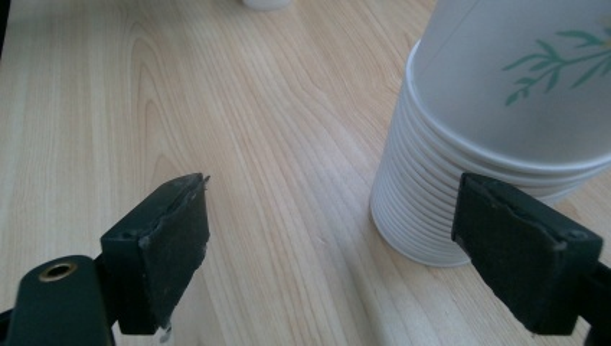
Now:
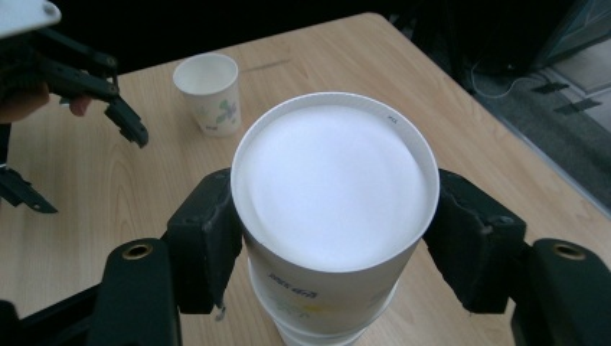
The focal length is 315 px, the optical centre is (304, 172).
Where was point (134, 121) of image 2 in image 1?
out of view
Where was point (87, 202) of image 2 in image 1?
[101, 80]
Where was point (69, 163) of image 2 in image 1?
[79, 41]
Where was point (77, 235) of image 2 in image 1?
[89, 116]
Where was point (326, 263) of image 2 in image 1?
moved
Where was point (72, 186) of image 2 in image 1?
[83, 65]
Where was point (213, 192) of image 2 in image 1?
on the gripper
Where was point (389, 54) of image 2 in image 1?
out of view
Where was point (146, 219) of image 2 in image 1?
[177, 97]
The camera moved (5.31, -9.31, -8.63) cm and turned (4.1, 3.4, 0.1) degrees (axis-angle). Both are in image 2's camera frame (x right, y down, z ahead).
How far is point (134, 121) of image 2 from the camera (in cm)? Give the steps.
Match in image 1: out of view, so can't triangulate
Depth by eye ~ 25.3 cm
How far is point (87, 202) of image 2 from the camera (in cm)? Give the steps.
Match in image 1: (101, 80)
Lens distortion: small
With the camera's turn undone = (101, 80) rotated by (-4.1, -3.4, -0.1) degrees = (77, 101)
Parallax in y = 101 - 202 = -101 px
Pixels from centre = 101 - 172 = -71 px
Depth = (focal length * move down - pixels from centre * move ahead) / parallax = (315 * (-9.31) - (-71) * (-8.63)) / (-101) = (-2932.65 - 612.73) / (-101) = -3545.38 / (-101) = 35.1 cm
